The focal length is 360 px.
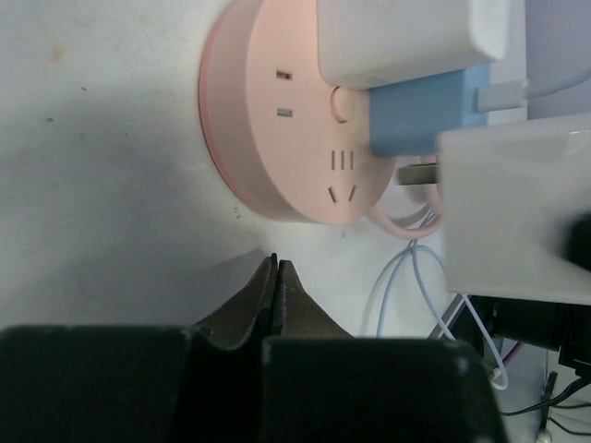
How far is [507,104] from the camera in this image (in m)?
0.131

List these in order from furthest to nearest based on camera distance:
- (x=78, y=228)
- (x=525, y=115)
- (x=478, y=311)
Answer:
(x=525, y=115), (x=478, y=311), (x=78, y=228)

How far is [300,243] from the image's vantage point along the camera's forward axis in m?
0.180

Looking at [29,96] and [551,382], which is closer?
[29,96]

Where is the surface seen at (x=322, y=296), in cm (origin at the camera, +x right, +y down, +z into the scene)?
(1.5, 3.9, 19.6)

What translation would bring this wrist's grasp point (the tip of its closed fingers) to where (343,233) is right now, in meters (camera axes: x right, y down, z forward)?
(0.033, -0.012, 0.055)

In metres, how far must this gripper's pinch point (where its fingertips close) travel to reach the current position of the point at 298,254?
0.032

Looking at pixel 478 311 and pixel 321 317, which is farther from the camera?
pixel 478 311

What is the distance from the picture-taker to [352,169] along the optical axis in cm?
15.7

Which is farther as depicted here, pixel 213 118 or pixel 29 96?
pixel 213 118

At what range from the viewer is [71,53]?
104mm

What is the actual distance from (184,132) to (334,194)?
63 millimetres

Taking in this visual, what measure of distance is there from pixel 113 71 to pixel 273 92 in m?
0.051

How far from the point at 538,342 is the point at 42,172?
41.4 centimetres

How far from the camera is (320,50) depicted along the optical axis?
0.131 m

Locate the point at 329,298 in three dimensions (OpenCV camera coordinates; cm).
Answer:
(1.9, 4.1, 20.0)

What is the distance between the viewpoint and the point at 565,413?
823 millimetres

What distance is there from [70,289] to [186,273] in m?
0.039

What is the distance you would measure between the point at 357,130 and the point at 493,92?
53mm

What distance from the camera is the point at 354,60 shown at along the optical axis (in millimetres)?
121

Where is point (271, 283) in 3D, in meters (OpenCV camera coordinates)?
(-0.007, 0.019, 0.114)

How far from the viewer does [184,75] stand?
129 millimetres

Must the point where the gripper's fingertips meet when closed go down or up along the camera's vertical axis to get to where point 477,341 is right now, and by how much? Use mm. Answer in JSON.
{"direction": "down", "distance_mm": 102}

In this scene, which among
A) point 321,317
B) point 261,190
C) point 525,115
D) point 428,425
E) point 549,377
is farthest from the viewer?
point 549,377

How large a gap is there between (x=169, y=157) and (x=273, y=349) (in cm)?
11.0

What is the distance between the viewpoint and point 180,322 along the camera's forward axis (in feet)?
0.448

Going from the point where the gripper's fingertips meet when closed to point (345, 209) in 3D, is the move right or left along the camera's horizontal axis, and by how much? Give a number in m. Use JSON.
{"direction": "right", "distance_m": 0.028}
